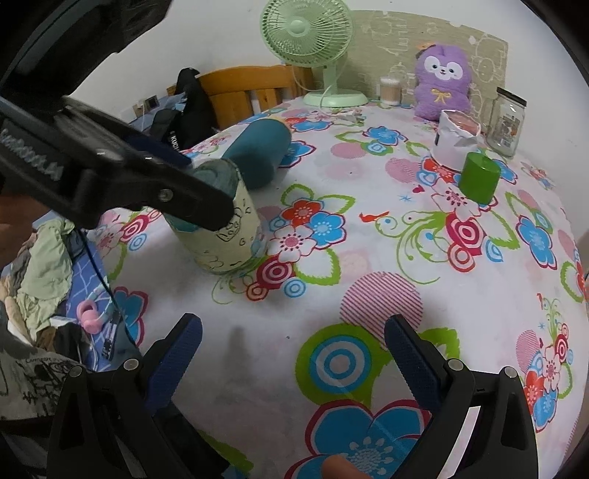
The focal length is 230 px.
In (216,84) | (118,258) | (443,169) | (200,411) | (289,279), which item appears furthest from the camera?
(216,84)

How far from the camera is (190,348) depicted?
0.09 m

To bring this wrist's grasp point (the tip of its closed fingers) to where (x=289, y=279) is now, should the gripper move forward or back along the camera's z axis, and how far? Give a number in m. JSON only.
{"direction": "forward", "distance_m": 0.040}

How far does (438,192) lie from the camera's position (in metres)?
0.21

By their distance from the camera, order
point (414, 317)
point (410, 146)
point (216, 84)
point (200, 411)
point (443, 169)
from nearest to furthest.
point (200, 411) → point (414, 317) → point (443, 169) → point (410, 146) → point (216, 84)

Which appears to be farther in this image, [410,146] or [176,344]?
[410,146]

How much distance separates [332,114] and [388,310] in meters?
0.43

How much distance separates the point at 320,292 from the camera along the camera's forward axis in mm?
159

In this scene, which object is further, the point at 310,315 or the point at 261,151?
the point at 261,151

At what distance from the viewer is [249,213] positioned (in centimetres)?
15.8

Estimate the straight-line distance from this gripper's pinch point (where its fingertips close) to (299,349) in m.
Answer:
0.03

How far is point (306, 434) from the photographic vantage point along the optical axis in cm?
9.8

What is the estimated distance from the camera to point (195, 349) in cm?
9.7

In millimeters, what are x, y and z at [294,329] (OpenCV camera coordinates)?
(1, 51, 144)

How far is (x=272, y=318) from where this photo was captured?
0.494 feet

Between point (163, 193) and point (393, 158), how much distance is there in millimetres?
289

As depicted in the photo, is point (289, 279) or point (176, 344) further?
point (289, 279)

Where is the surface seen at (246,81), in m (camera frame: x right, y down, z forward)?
(-0.176, -0.646, 0.664)

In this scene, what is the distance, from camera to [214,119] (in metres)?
0.91

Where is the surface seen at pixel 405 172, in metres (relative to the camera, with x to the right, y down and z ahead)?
(0.139, -0.098, 0.243)

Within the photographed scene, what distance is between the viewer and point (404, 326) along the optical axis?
92mm

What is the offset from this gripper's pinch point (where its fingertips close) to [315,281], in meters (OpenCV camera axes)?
(0.015, -0.015, 0.036)

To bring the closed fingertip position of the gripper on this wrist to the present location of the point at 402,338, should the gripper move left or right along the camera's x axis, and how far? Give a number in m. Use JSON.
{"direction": "right", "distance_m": 0.048}

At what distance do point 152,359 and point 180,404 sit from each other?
0.08 m

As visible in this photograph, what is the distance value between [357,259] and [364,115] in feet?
1.26

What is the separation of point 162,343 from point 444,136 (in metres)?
0.35

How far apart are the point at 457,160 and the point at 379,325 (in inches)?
9.89
